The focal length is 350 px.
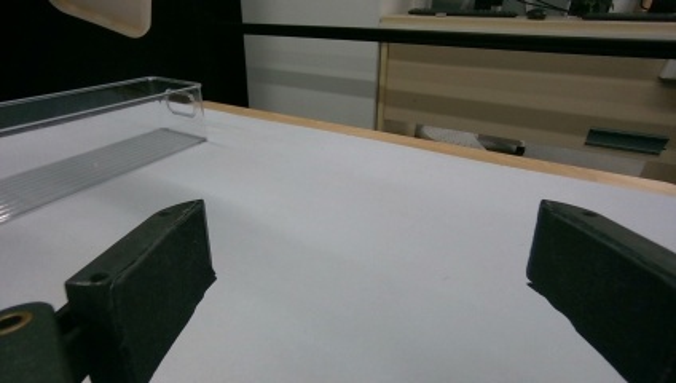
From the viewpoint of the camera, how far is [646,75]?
1073 mm

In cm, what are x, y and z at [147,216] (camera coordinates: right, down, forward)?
(-16.5, 2.2, 30.0)

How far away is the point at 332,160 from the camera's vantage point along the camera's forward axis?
40.7cm

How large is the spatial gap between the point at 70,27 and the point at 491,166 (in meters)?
1.221

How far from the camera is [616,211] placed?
31.0cm

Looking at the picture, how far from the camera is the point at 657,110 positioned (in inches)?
43.30

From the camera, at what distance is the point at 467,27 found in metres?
1.241

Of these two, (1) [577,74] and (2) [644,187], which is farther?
(1) [577,74]

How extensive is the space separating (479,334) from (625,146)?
1372 millimetres

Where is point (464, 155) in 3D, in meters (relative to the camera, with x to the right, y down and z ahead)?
(0.175, -0.049, 0.476)

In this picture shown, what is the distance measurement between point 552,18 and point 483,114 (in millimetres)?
388

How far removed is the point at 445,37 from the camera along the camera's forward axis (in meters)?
1.029

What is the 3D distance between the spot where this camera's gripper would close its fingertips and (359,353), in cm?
10.8

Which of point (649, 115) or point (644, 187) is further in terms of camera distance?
point (649, 115)

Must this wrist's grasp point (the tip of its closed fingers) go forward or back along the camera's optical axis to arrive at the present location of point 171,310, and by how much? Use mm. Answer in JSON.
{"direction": "back", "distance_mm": 38}

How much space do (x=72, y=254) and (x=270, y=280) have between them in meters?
0.151

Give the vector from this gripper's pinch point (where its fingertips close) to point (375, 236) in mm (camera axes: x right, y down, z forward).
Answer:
(21, 30, 164)

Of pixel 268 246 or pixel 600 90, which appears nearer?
pixel 268 246

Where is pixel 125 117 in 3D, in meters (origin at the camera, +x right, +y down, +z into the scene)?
(-0.224, -0.078, 0.363)

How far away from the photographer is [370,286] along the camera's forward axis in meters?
0.229

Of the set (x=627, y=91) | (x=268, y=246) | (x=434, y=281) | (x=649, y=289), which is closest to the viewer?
(x=649, y=289)

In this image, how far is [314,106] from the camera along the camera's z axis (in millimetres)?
1693

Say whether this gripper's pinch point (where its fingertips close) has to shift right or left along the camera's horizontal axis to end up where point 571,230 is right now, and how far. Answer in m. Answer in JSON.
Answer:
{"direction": "right", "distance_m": 0.047}

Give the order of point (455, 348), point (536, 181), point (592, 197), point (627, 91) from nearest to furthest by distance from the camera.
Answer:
point (455, 348) < point (592, 197) < point (536, 181) < point (627, 91)

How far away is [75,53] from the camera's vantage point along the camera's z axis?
1.033 metres

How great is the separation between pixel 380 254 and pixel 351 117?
4.674ft

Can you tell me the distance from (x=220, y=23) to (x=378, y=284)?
1474 mm
